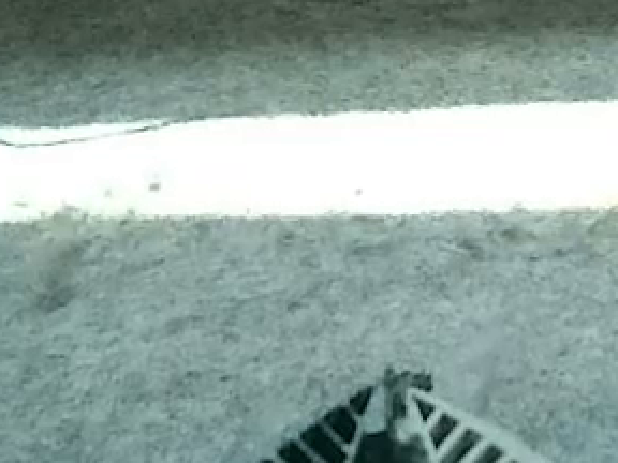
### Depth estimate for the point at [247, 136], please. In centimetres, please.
Approximately 33.1 centimetres

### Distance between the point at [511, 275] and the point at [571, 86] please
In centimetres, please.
Approximately 9.9 centimetres

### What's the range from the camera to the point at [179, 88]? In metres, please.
Approximately 0.355 metres

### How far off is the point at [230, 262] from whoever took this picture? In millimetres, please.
Approximately 287 millimetres

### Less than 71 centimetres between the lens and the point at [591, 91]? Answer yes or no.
Yes

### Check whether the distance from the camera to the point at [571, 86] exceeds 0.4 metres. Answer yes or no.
No

